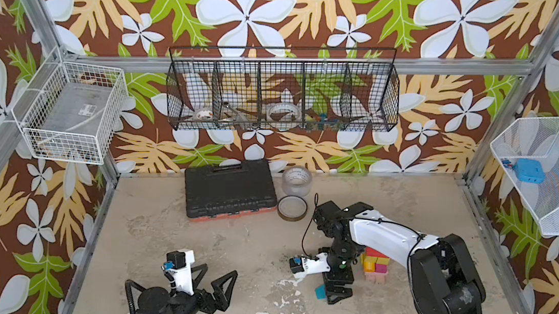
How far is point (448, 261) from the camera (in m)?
0.618
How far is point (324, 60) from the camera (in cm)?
93.6
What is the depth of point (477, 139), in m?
1.160
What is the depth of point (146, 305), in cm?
66.6
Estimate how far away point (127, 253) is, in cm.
104.7
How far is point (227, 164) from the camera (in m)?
1.229
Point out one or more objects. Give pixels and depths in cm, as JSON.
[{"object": "black red tool case", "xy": [232, 189], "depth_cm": 114.6}, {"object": "white wire basket", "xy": [72, 112], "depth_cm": 87.6}, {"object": "white tape roll in basket", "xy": [278, 111], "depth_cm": 99.8}, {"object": "blue object in basket", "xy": [527, 169], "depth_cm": 87.1}, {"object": "clear tape roll", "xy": [297, 180], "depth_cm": 121.3}]
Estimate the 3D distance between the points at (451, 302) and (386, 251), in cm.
13.5
